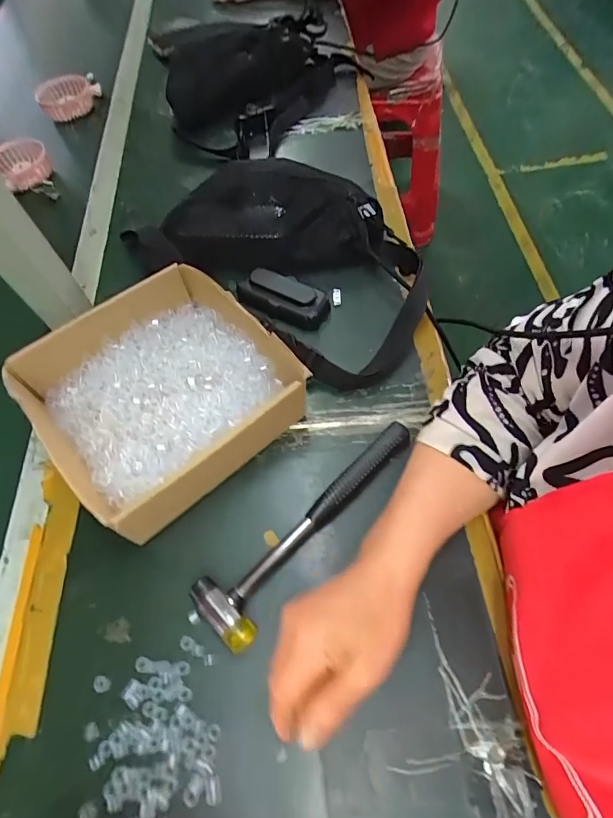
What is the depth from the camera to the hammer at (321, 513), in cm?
37.6
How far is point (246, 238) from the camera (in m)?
0.452
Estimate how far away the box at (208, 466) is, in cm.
41.7
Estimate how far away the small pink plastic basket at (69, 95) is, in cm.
69.2
